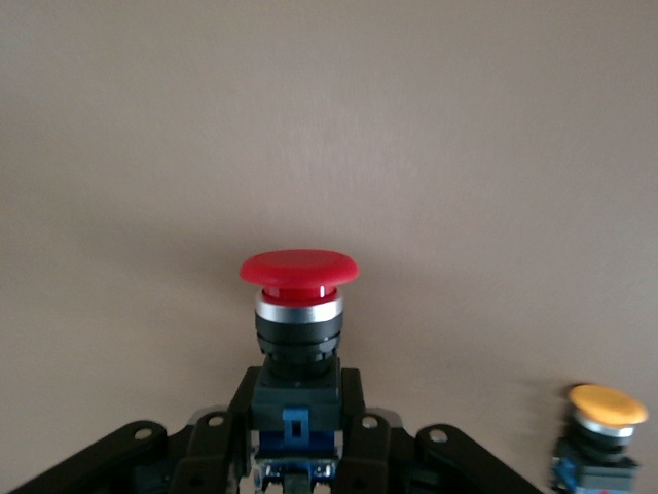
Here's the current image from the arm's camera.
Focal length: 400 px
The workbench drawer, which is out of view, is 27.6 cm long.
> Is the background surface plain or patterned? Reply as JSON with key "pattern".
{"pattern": "plain"}
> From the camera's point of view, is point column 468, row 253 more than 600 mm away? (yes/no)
No.
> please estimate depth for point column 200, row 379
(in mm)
260
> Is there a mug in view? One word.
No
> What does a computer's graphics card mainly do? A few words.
renders images for display
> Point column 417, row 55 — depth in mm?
239
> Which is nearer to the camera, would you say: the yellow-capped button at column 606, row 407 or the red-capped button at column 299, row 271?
red-capped button
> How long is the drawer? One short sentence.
The drawer is 27.6 cm long.
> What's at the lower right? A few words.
a yellow-capped push button
